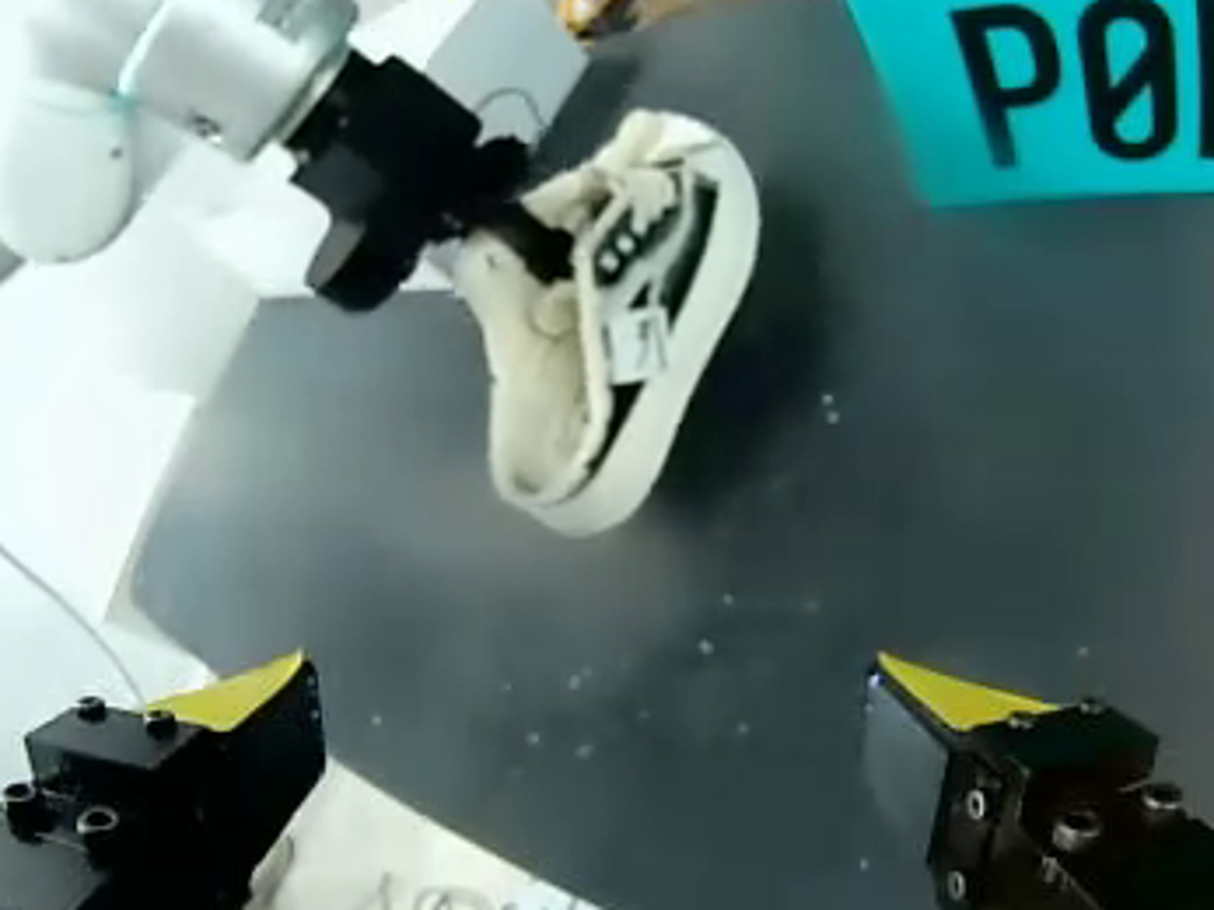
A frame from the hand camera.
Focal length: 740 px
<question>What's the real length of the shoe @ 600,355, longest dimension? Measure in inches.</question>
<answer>8.6 in</answer>
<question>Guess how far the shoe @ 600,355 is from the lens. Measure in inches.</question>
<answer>13.7 in</answer>
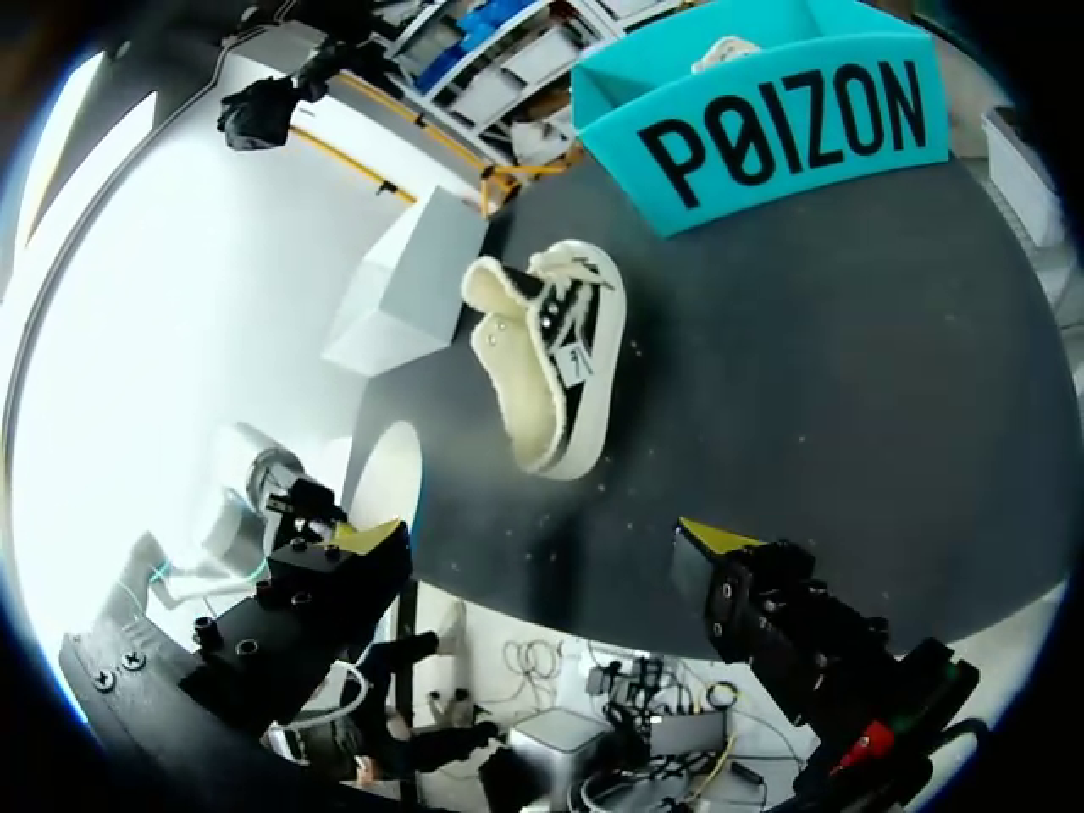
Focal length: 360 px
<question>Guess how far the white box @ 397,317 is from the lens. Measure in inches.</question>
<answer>20.0 in</answer>
